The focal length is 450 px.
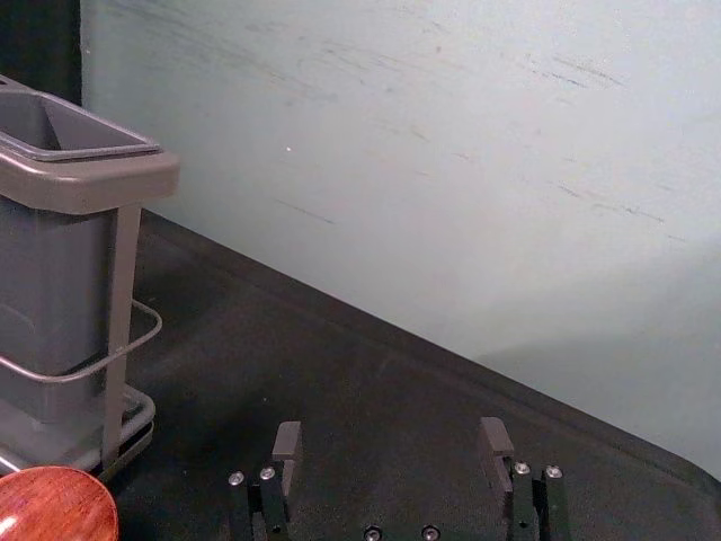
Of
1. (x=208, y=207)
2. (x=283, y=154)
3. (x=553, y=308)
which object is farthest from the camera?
(x=208, y=207)

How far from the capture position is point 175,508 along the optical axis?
0.755 ft

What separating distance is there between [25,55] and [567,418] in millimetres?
929

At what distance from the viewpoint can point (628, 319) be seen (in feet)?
2.140

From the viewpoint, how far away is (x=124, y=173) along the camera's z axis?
5.73 inches

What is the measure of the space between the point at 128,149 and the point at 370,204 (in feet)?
1.870

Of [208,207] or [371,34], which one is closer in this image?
[371,34]

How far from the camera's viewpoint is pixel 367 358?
371 mm

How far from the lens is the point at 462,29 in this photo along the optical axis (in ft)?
1.921

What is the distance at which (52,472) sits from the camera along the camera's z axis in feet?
0.598

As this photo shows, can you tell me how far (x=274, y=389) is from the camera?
31.4 cm

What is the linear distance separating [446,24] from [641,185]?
33.7 centimetres

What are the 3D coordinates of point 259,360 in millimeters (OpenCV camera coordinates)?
(-76, 67, 336)

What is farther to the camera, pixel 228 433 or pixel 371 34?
pixel 371 34

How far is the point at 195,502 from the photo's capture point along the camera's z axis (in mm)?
236

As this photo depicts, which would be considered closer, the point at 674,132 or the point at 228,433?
the point at 228,433

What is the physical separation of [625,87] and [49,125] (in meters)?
0.616

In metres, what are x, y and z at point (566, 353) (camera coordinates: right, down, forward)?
(0.328, 0.130, 0.702)

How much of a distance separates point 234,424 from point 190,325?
0.346 ft

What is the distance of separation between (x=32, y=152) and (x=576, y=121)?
61.5 cm

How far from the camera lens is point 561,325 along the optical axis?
68.6cm

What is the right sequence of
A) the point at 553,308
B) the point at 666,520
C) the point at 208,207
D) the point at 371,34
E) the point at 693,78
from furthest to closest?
the point at 208,207
the point at 553,308
the point at 371,34
the point at 693,78
the point at 666,520

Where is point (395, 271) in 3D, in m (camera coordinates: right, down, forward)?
(0.060, -0.001, 0.743)
